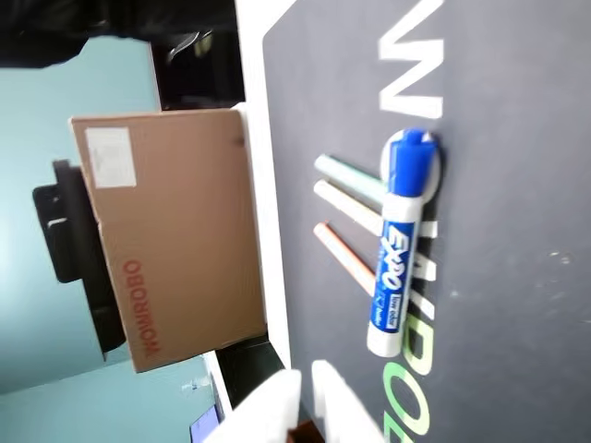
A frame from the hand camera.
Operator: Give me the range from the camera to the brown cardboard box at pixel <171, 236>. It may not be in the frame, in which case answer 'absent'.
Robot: Maybe 44.7 centimetres.
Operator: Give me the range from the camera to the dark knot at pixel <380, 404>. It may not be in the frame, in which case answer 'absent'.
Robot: absent
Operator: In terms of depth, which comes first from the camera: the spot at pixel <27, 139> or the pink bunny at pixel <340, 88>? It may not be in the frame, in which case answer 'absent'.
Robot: absent
